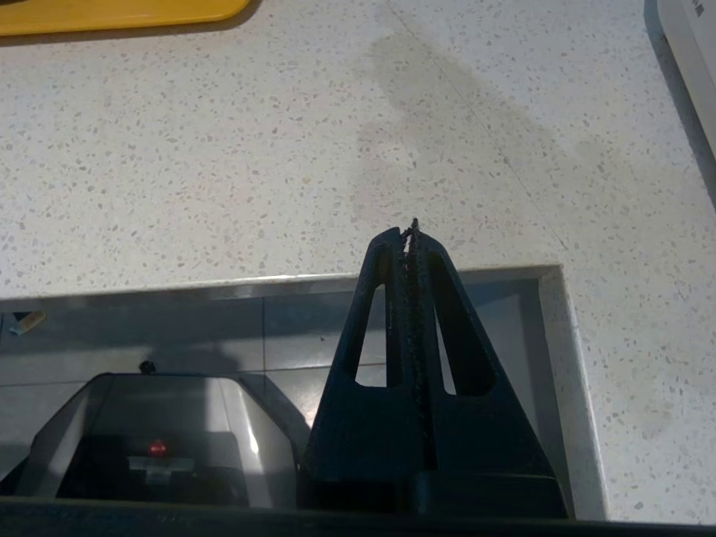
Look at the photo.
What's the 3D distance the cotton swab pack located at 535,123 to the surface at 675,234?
This image doesn't seem to have a cotton swab pack in it.

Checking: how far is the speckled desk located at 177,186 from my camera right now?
roughly 28.6 cm

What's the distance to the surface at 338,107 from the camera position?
roughly 29.7 cm

